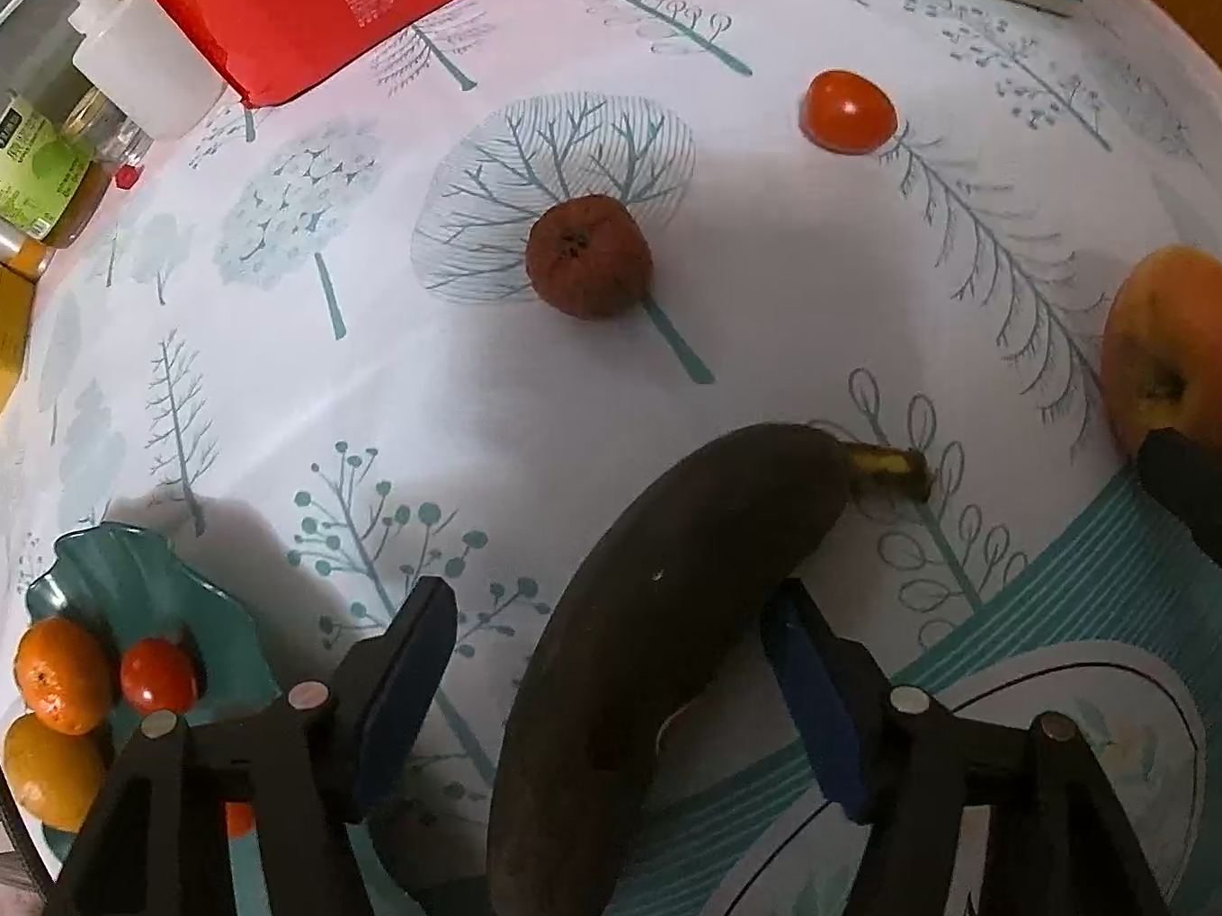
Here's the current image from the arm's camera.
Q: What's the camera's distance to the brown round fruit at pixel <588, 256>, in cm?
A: 12.4 cm.
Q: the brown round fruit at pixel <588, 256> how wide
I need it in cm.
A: 3.0 cm.
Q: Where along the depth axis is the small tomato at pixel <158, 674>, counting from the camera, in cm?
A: 11.6 cm.
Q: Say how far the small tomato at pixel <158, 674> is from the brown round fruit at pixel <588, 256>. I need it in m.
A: 0.173 m.
